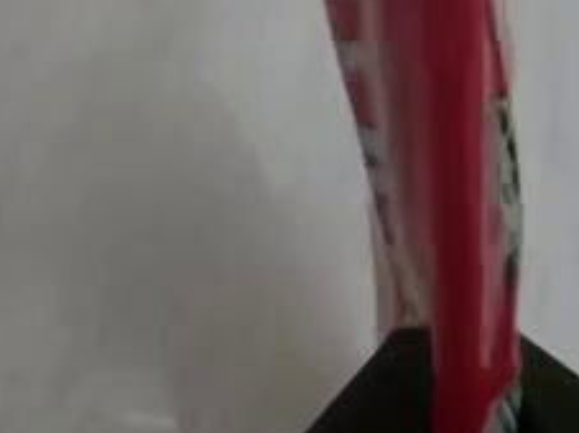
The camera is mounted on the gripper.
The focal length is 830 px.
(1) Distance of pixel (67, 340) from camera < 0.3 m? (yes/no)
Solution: Yes.
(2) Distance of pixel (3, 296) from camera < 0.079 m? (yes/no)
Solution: No.
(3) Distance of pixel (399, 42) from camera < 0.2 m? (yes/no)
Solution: Yes.
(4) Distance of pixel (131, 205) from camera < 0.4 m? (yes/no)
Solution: Yes.
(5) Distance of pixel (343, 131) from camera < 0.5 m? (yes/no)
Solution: Yes.
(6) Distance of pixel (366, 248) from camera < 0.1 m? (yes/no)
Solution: No.
